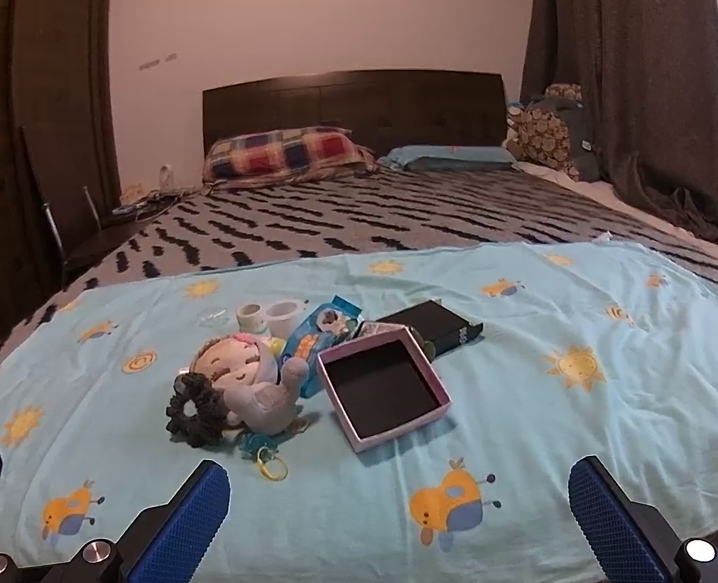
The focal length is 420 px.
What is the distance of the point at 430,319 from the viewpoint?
0.413 m

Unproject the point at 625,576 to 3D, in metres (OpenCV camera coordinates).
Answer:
(0.056, 0.059, 0.059)

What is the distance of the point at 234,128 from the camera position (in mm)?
1860

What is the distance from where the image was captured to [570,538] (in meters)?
0.206

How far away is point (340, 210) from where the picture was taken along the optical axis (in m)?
1.069

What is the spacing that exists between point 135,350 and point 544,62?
2154mm

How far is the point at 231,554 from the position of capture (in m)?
0.213

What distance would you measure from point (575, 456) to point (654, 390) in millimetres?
131

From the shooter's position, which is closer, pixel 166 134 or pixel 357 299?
pixel 357 299

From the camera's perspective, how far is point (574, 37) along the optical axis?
4.778 feet

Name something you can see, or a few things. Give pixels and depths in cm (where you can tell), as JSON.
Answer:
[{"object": "black frilly scrunchie", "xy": [195, 413]}, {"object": "flat black box", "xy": [442, 321], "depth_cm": 40.6}, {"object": "blue snack wrapper", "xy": [319, 330], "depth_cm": 37.2}]

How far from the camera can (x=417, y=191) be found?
1258 millimetres

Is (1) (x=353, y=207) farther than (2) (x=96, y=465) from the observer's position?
Yes

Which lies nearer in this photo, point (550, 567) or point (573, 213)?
point (550, 567)

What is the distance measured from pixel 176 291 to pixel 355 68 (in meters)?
1.650

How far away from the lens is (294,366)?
308 mm

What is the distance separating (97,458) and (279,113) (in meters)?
1.867

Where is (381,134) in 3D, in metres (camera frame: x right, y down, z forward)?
(0.097, -0.754, 1.912)
